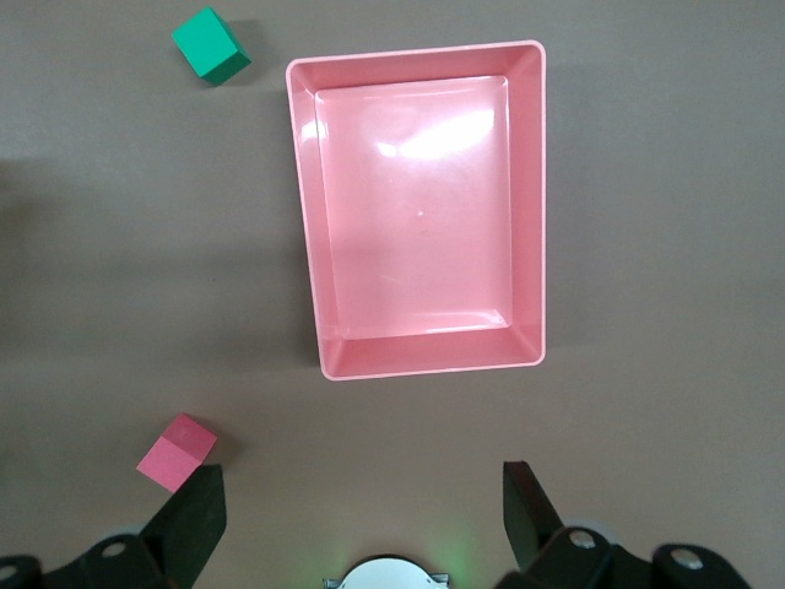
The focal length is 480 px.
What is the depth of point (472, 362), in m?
0.518
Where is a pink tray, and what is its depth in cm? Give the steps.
Position in the image: (417, 363)
Edges: (414, 52), (439, 371)
Span in pixels = √((439 − 414)² + (371 − 52)²) = 320 px
Real span ≈ 32.0 cm
Distance from the camera = focal length × real span / span in pixels = 480 × 32.0 / 320 = 48.0 cm
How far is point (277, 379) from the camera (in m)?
0.615
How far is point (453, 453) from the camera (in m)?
0.643
